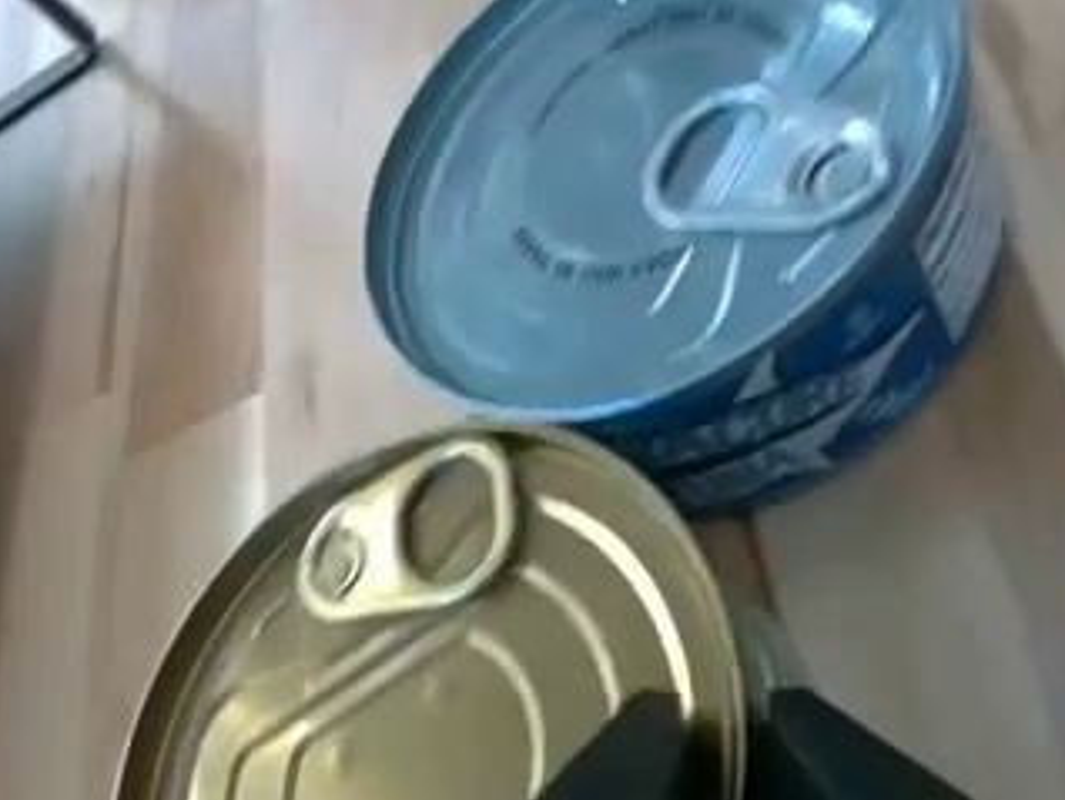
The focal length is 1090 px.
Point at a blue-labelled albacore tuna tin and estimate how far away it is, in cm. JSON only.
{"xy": [688, 222], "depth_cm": 11.8}
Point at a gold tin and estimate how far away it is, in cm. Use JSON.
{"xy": [430, 627], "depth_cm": 11.9}
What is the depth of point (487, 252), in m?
0.13
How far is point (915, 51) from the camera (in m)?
0.11
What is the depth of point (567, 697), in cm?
11.1
